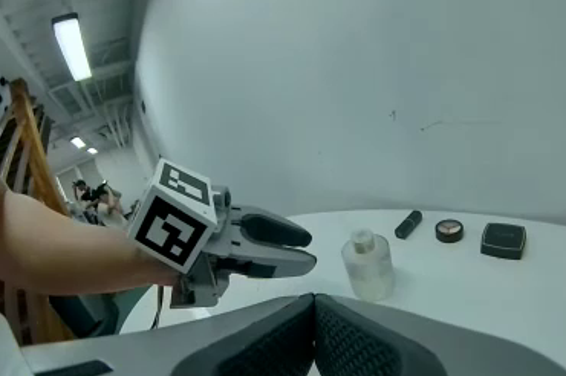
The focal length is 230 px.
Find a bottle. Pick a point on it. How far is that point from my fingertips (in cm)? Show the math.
Where the fingertips would meet: at (304, 295), depth ≈ 10.7 cm
Bottle: at (366, 262), depth ≈ 29.6 cm
Ahead = object depth - fingertip depth = 29.6 - 10.7 = 18.9 cm
Right of the fingertips ≈ 7.0 cm
Down from the fingertips ≈ 4.7 cm
Straight-line distance = √(ahead² + right² + down²) = √(18.9² + 7.0² + 4.7²) = 20.7 cm
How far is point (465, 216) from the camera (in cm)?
41.3
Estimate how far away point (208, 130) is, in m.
1.137
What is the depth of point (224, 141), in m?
1.059
